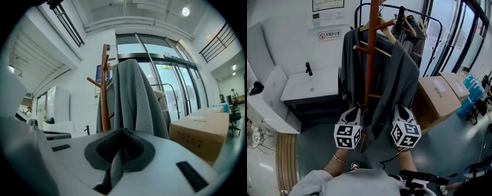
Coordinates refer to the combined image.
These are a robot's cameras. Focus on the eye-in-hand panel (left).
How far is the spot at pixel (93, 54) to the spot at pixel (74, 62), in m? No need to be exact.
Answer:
0.55
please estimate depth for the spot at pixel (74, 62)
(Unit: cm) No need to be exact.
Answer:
105
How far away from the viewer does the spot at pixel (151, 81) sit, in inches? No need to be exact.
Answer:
53
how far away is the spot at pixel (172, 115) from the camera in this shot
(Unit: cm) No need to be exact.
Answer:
114
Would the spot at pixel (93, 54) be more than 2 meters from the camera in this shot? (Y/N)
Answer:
N
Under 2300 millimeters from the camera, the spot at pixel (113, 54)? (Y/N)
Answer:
Y
